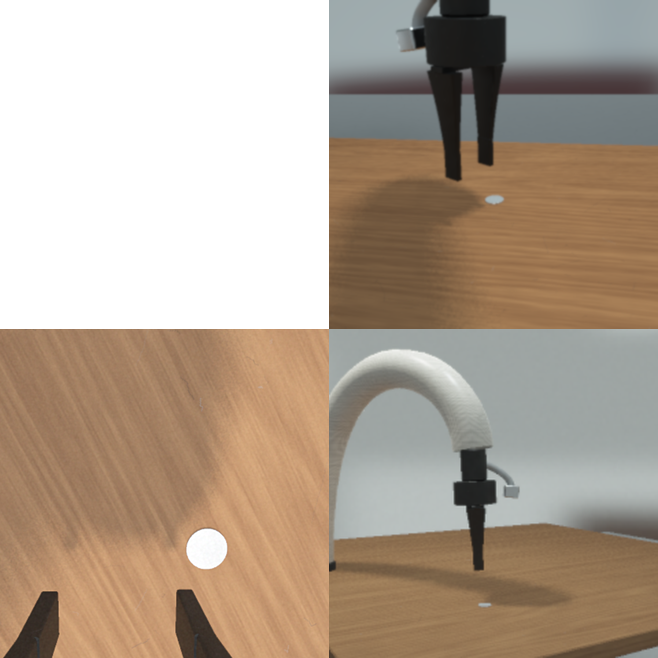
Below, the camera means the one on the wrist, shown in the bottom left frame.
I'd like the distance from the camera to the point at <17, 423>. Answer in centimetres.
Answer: Close to 17.9 centimetres.
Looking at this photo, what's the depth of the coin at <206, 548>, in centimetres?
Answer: 19.9 centimetres or so.
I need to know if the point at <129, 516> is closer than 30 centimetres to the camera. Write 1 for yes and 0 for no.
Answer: 1
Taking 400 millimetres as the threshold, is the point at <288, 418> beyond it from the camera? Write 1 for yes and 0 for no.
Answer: 0
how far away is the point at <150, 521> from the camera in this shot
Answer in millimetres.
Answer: 195 millimetres or so.
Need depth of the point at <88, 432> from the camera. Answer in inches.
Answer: I'd say 7.3 inches.
